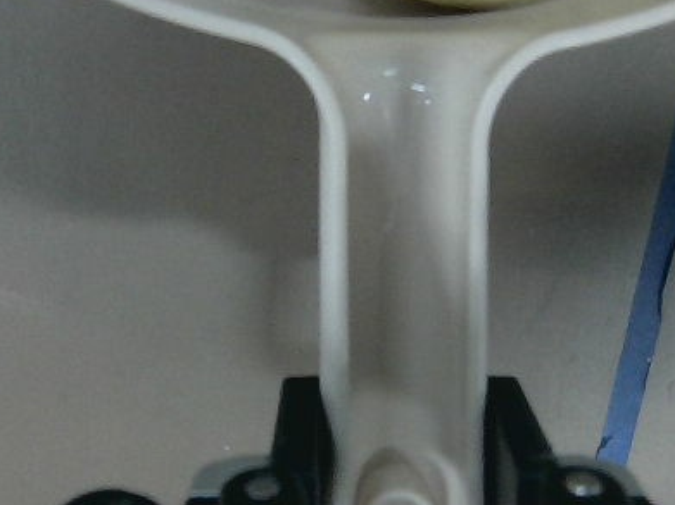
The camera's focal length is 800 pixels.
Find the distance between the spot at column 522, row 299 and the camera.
23.2 cm.
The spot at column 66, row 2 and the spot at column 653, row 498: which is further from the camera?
The spot at column 653, row 498.
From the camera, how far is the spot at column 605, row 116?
22.2 cm.
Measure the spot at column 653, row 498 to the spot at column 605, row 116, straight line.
12.0 cm.
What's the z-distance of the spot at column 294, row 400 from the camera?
14.0 cm.
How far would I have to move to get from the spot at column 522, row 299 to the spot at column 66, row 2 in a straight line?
14.9 cm.
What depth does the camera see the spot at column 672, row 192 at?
22.7 cm.
